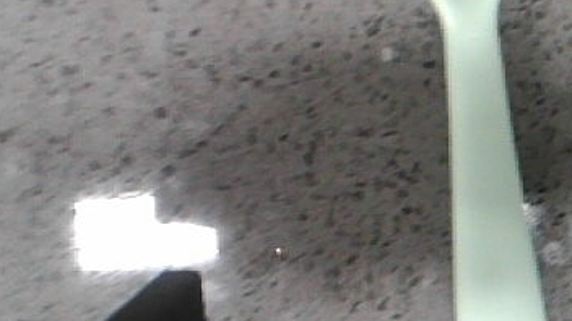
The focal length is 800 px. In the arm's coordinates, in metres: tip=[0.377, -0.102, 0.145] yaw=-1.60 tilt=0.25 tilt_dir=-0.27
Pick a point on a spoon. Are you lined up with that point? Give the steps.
Spoon: pixel (475, 80)
Where the gripper would land: (381, 193)
Error right in the image ≈ 0.020 m
Error up in the image ≈ 0.029 m
Image right, in the arm's axes = (cos(yaw), sin(yaw)) = (cos(-1.60), sin(-1.60)) = (-0.029, -1.000)
Image up, in the arm's axes = (-sin(yaw), cos(yaw)) = (1.000, -0.029)
Move = error right * image right + error up * image up = 0.020 * (-0.029, -1.000) + 0.029 * (1.000, -0.029) = (0.028, -0.021) m
Target = tip + move = (0.377, -0.102) + (0.028, -0.021) = (0.405, -0.123) m
Distance to move = sqrt(0.028^2 + (-0.021)^2) = 0.035 m
Lined up (within 0.02 m)? 0.035 >= 0.02, so no
